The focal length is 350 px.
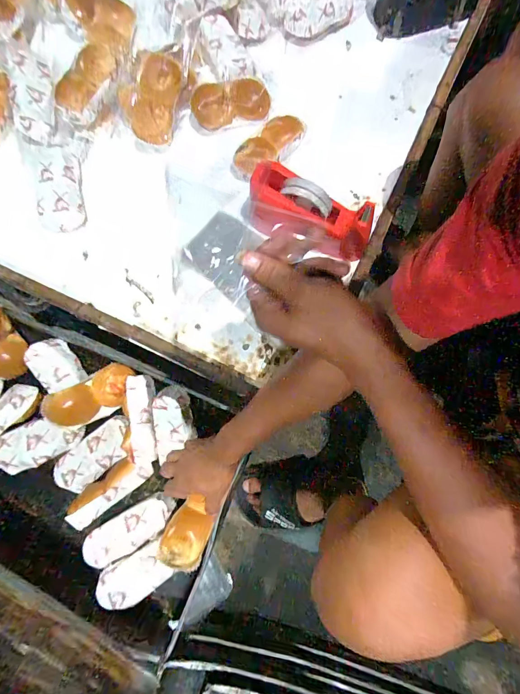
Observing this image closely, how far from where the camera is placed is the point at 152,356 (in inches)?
23.21

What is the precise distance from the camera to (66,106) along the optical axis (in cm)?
61.1

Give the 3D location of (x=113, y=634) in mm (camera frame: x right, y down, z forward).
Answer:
(-218, 439, 593)

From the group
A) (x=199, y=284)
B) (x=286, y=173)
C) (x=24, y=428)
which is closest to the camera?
(x=286, y=173)

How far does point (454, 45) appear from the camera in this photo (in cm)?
66.6

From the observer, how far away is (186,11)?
680 mm

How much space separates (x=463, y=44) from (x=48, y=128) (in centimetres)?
80.9

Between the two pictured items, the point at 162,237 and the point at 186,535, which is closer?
the point at 186,535

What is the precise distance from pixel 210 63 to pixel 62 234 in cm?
44.5

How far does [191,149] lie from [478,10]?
62.2cm

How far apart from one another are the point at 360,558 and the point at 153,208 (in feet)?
2.023

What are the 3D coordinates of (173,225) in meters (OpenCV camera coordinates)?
(-0.149, -0.221, 0.636)

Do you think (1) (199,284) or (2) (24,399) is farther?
(2) (24,399)

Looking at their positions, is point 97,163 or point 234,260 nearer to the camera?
point 234,260

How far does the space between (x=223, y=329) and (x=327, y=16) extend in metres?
0.681

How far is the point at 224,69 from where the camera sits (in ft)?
2.151

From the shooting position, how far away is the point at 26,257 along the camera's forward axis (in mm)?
633

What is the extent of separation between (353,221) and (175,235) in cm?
31.0

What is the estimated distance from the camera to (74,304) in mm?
594

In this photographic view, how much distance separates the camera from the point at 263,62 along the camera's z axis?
0.721m

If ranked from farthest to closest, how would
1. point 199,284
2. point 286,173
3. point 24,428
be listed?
point 24,428 → point 199,284 → point 286,173

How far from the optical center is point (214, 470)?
552mm

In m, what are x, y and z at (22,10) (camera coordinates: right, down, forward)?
(-0.477, -0.691, 0.738)
